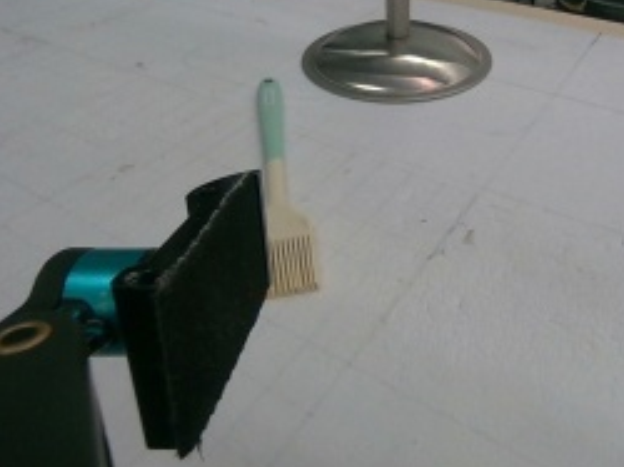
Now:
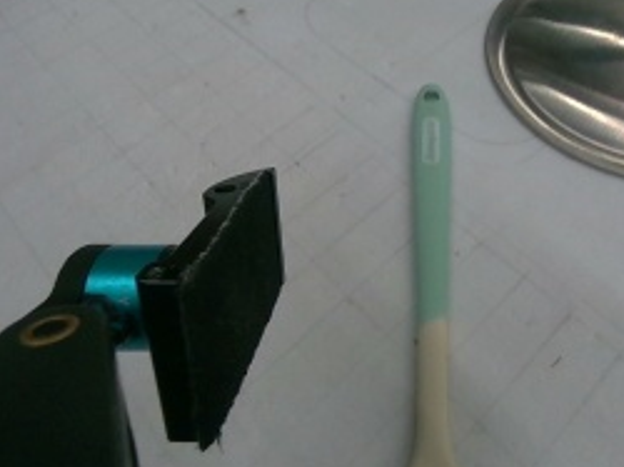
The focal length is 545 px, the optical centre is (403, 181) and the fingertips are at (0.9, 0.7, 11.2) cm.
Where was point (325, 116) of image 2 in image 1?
[202, 100]
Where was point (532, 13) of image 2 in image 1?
[329, 46]
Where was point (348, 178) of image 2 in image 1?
[220, 122]
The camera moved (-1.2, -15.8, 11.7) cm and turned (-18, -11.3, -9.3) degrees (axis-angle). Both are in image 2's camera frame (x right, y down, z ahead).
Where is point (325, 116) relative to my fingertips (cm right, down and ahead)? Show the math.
Match in image 1: (202, 100)
Lens distortion: small
With the camera's turn undone = (202, 100) rotated by (18, 11.3, 9.3) degrees = (333, -106)
Shift in y = -106 - 116 = -222 px
Pixels from centre = -106 - 181 = -287 px
Depth = (focal length · move down - pixels from centre · move ahead) / shift = (545 · (-15.8) - (-287) · 11.7) / (-222) = (-8611 - (-3357.9)) / (-222) = -5253.1 / (-222) = 23.7 cm
Right of the camera = (x - centre x) · depth / focal length = (325 - 403) · 23.7 / 545 = -3.4 cm
Down from the camera = (y - centre y) · depth / focal length = (116 - 181) · 23.7 / 545 = -2.8 cm
From the fingertips = (right, down, depth) - fingertips = (-3.4, -2.8, 23.7) - (0.9, 0.7, 11.2) = (-4.3, -3.5, 12.5) cm
Between the fingers? no
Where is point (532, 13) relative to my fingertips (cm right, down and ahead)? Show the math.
Match in image 1: (329, 46)
Lens distortion: small
With the camera's turn undone = (329, 46) rotated by (18, 11.3, 9.3) degrees = (476, -160)
Shift in y = -160 - 13 = -173 px
Pixels from centre = -160 - 181 = -341 px
Depth = (focal length · move down - pixels from centre · move ahead) / shift = (545 · (-15.8) - (-341) · 11.7) / (-173) = (-8611 - (-3989.7)) / (-173) = -4621.3 / (-173) = 26.7 cm
Right of the camera = (x - centre x) · depth / focal length = (532 - 403) · 26.7 / 545 = 6.3 cm
Down from the camera = (y - centre y) · depth / focal length = (13 - 181) · 26.7 / 545 = -8.2 cm
From the fingertips = (right, down, depth) - fingertips = (6.3, -8.2, 26.7) - (0.9, 0.7, 11.2) = (5.4, -8.9, 15.5) cm
Between the fingers? no
